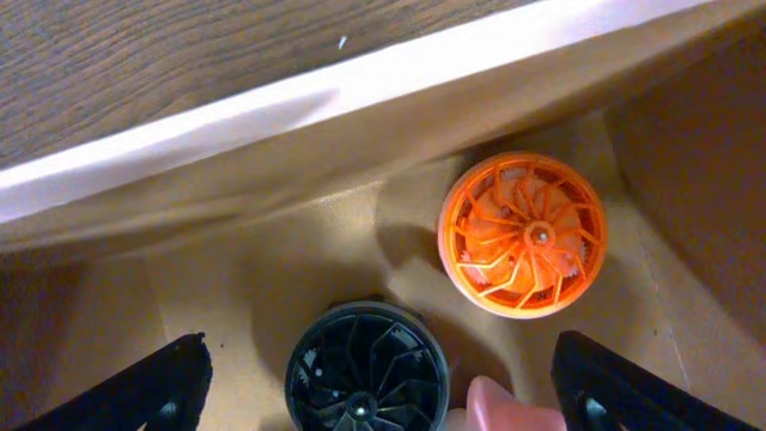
the orange spoked wheel-like toy left/right from fingers	44 millimeters to the right
the orange spoked wheel-like toy height off gripper centerline, wrist view	18 millimeters up
